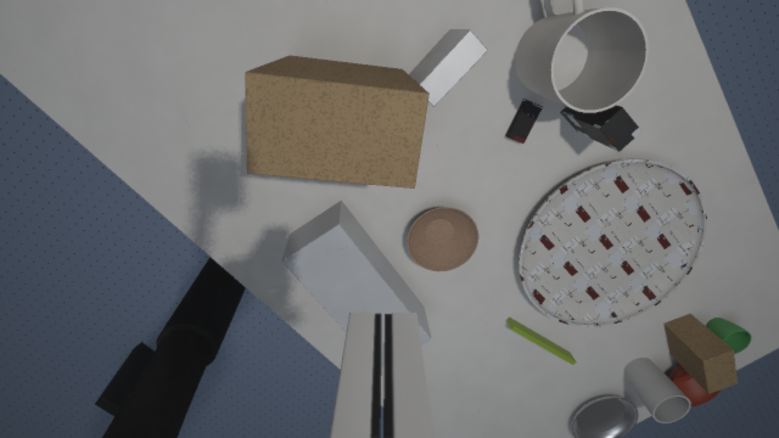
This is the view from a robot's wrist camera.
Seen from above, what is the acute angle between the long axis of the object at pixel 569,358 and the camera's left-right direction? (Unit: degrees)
About 35°
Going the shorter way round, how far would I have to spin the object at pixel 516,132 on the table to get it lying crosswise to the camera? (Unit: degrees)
About 69°
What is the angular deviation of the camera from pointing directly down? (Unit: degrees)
About 25°
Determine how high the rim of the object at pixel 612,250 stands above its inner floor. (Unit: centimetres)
About 1.9 centimeters
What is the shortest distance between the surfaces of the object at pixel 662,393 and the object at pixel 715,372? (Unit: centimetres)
About 2.8 centimeters
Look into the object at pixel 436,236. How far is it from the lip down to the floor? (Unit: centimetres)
About 2.7 centimeters
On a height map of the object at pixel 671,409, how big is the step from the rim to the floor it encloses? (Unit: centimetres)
About 8.6 centimeters
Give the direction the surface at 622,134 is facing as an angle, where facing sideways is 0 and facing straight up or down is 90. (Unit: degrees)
About 90°
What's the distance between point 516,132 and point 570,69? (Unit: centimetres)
About 9.7 centimeters
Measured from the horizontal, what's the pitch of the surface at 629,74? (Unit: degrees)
About 89°
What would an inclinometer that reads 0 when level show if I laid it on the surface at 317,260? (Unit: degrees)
About 0°
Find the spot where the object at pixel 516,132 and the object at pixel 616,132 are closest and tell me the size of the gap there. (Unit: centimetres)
About 3.0 centimeters
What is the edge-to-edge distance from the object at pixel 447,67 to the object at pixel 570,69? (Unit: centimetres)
About 6.1 centimeters
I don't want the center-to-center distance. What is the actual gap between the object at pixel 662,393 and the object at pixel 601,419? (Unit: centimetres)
About 2.8 centimeters
